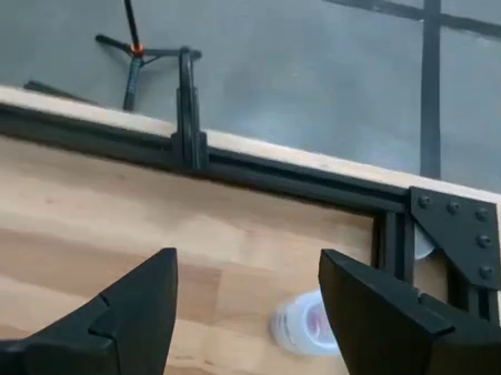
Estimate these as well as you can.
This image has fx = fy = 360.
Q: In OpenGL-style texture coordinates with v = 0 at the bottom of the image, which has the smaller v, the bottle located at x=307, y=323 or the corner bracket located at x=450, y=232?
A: the bottle
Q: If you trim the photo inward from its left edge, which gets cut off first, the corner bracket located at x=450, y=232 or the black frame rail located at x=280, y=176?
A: the black frame rail
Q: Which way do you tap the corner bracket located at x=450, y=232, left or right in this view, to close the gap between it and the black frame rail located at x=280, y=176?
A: left
